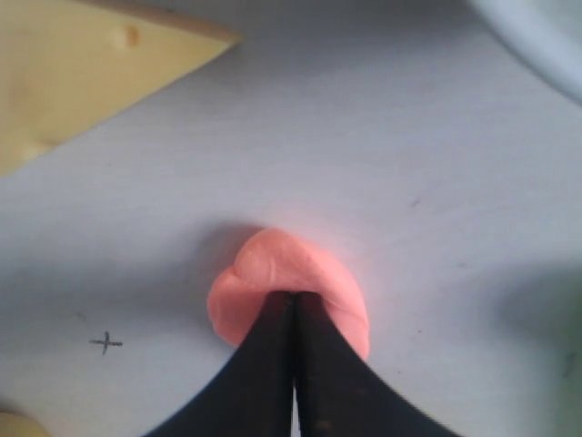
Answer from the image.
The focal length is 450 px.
Operator: The spot at pixel (70, 302) is how far from the camera, in metres? Round it. Answer in JSON.
Robot: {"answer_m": 0.14}
Operator: Guess how far the spot at pixel (245, 86) is from the lens. Use metres. Round it. Answer in JSON.
Robot: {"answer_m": 0.12}
Operator: Is the camera more than 0.07 meters away from the cheese wedge at pixel (83, 74)? Answer in JSON.
Robot: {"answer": true}
Operator: Is the spot at pixel (428, 208) more distant from the camera than 0.3 meters? Answer in JSON.
Robot: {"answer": false}
Operator: What's the range from the camera to the spot at pixel (84, 154), in metres? Round it. Answer in JSON.
Robot: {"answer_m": 0.12}
Operator: At what distance from the camera does the spot at pixel (460, 168) appear, in metres? Round it. Answer in JSON.
Robot: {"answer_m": 0.12}
